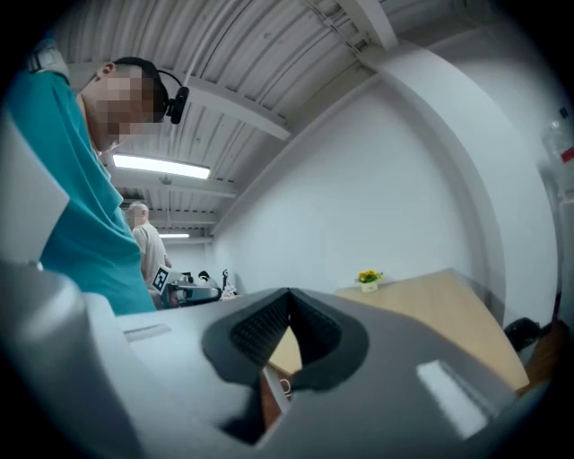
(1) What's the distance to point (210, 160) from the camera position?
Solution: Approximately 179.3 centimetres.
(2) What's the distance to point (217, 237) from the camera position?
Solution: Approximately 348.5 centimetres.
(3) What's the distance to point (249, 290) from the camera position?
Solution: Approximately 223.2 centimetres.
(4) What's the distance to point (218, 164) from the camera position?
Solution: Approximately 191.2 centimetres.
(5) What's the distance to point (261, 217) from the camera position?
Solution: Approximately 198.2 centimetres.
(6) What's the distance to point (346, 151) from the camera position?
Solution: Approximately 108.9 centimetres.
